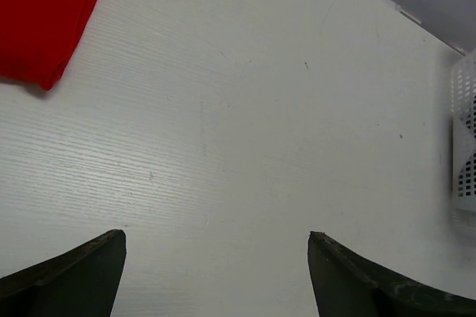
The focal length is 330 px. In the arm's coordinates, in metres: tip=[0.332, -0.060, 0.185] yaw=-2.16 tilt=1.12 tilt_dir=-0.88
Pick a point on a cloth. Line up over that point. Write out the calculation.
Cloth: pixel (22, 39)
Spot straight below the gripper: (124, 245)
Offset right in the image: about -0.092 m
Offset up in the image: about 0.149 m
Image right, in the arm's axes = (cos(yaw), sin(yaw)) = (cos(-2.16), sin(-2.16)) = (-0.556, -0.831)
Image up, in the arm's axes = (-sin(yaw), cos(yaw)) = (0.831, -0.556)
Move = offset right * image right + offset up * image up = -0.092 * (-0.556, -0.831) + 0.149 * (0.831, -0.556) = (0.175, -0.006) m
New position = tip + move = (0.332, -0.060) + (0.175, -0.006) = (0.507, -0.066) m
Length of the move = sqrt(0.175^2 + (-0.006)^2) = 0.175 m
Lined up to begin with (within 0.02 m)? 0.175 >= 0.02, so no
